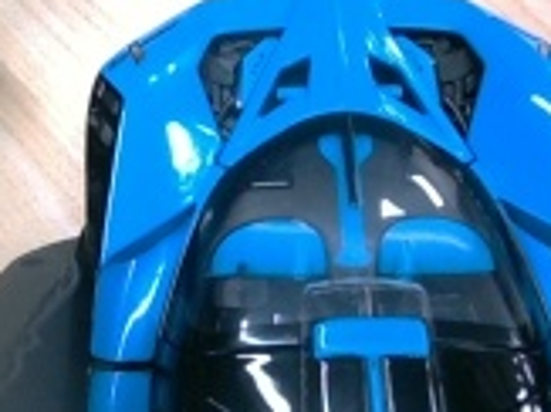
(1) Work out how far point (387,62) is from the camera's viewpoint. (in centimeters) Answer in JSON.
Solution: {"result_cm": 9.0}
(2) I need to know if the car seen at (356,346) is closer than 20 centimetres to the camera. Answer in JSON.
Solution: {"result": true}
(3) distance camera point (356,336)
(in centimeters) Answer in JSON.
Solution: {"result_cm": 7.2}
(4) Let me know whether point (427,143) is farther from the camera than 5.3 centimetres. Answer in JSON.
Solution: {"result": true}
(5) need distance the car seen at (356,346) to point (106,146)
(in centimeters) Answer in JSON.
Solution: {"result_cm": 4.0}
(6) Using depth, how far is point (387,62) from point (468,238)? (in centimeters) Answer in JSON.
Solution: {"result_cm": 2.4}
